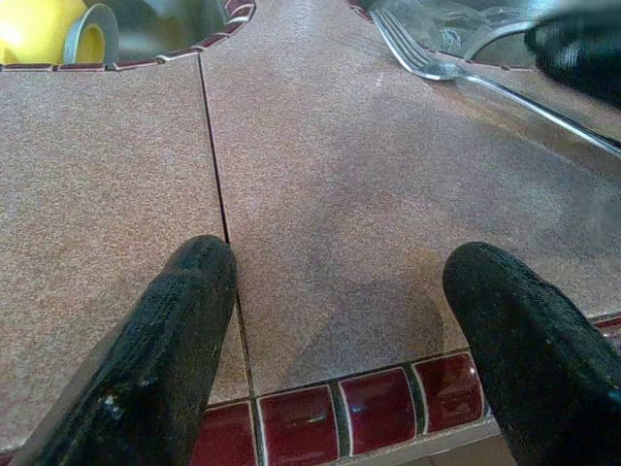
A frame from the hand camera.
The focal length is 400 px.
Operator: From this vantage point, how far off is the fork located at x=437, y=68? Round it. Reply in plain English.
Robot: Close to 0.20 m.
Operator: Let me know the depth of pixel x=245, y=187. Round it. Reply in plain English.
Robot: It's about 0.13 m away.
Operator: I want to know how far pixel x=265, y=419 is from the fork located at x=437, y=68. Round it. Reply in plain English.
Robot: ~0.18 m
